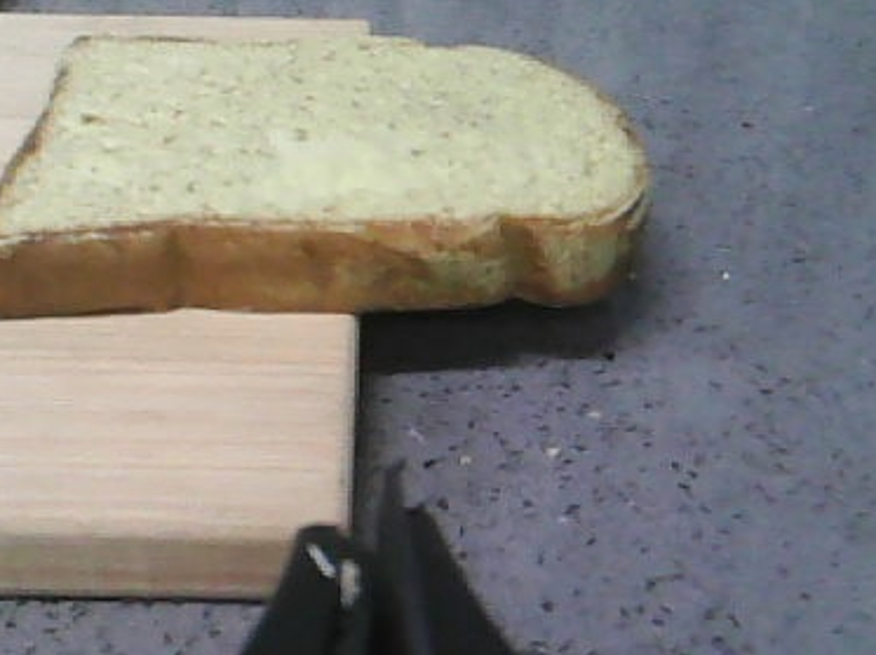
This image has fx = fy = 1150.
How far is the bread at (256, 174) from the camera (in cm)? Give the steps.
True size: about 14.0 cm
Edges: (6, 178), (648, 168)
Size in the image = sqrt((648 - 6)^2 + (178 - 168)^2) = 642 px
Distance = focal length * true size / size in the image = 1150 * 14.0 / 642 = 25.1 cm
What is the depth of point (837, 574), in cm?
19.7
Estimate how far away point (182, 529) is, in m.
0.184
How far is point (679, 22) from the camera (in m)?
0.436
